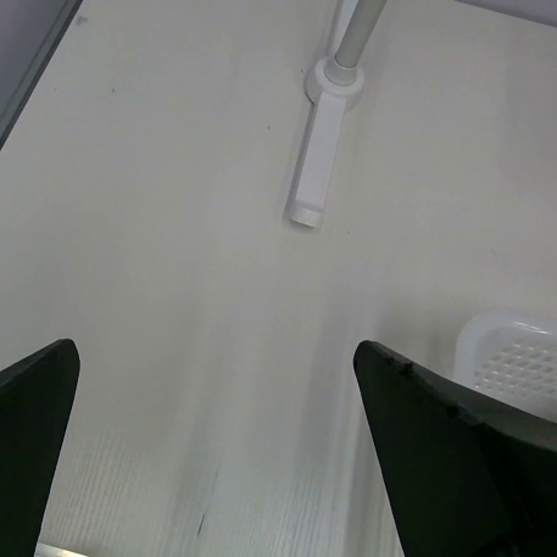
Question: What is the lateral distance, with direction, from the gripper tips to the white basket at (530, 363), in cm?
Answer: 23.4 cm right

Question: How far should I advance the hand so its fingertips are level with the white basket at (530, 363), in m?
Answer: about 0.113 m

